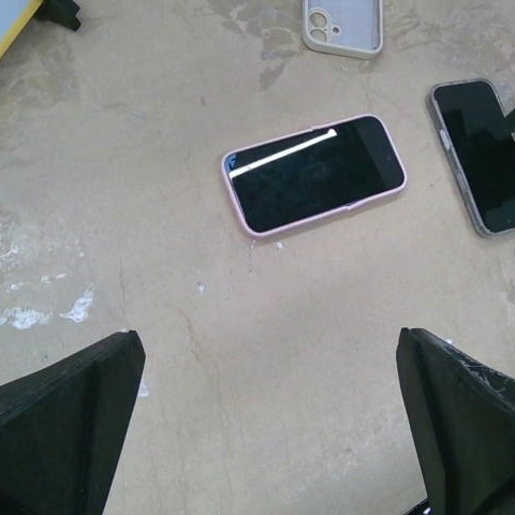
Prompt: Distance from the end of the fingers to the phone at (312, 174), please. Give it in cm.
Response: 25.2 centimeters.

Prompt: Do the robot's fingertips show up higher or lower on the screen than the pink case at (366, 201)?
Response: Lower.

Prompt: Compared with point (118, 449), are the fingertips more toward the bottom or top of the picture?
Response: Top.

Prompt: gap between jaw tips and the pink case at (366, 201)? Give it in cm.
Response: 25.8 centimeters.

